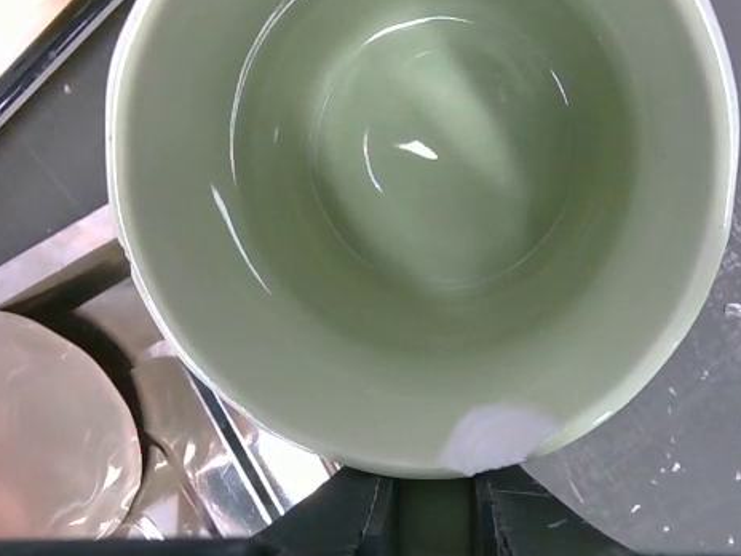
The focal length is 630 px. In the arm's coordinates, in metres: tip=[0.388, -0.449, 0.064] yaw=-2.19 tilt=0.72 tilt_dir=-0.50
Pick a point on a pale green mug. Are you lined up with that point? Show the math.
Pale green mug: at (425, 208)
Spot straight below the gripper: (437, 432)
Gap right in the picture ≈ -0.005 m
Gap up in the picture ≈ 0.054 m
Picture right, in the arm's axes = (cos(yaw), sin(yaw)) = (cos(-2.19), sin(-2.19)) = (-0.580, -0.814)
Picture up, in the arm's axes = (-sin(yaw), cos(yaw)) = (0.814, -0.580)
Move = gap right * picture right + gap up * picture up = -0.005 * (-0.580, -0.814) + 0.054 * (0.814, -0.580) = (0.047, -0.027) m
Target = tip + move = (0.388, -0.449) + (0.047, -0.027) = (0.435, -0.476) m
Length of the move = sqrt(0.047^2 + (-0.027)^2) = 0.054 m
Lined up (within 0.02 m)? 0.054 >= 0.02, so no
